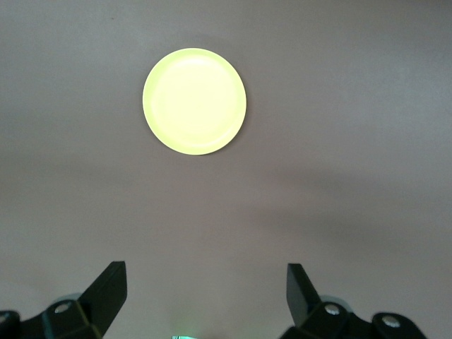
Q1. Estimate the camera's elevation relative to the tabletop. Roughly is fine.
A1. 51 cm

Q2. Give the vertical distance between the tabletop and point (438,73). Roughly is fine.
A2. 0 cm

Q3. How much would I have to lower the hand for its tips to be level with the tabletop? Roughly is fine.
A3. 37 cm

